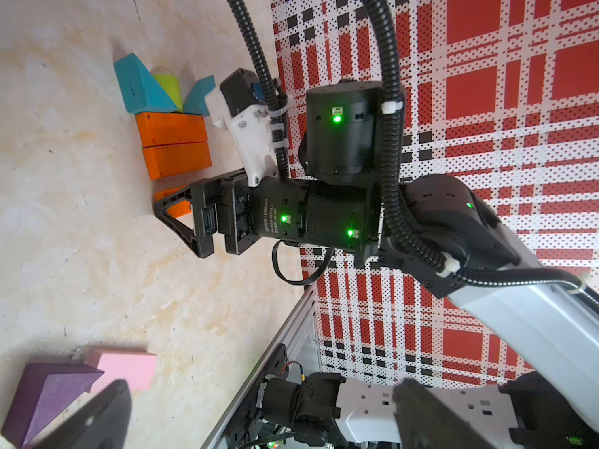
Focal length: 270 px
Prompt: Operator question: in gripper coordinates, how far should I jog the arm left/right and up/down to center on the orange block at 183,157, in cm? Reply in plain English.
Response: To center the orange block at 183,157 on the tool axis, the gripper moves 8.6 cm to the left and 2.8 cm up.

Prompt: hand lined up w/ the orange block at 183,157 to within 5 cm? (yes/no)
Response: No.

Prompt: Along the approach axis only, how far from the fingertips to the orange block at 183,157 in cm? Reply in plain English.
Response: The remaining forward travel before the fingers are even with the orange block at 183,157 is 24.4 cm.

